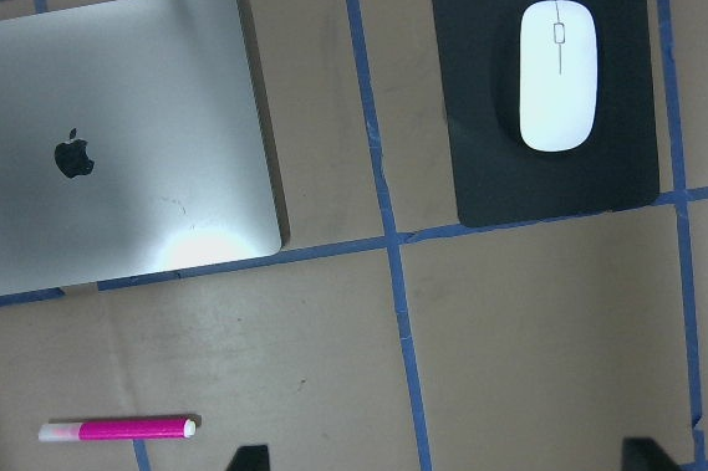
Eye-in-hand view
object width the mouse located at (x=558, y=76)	58 mm
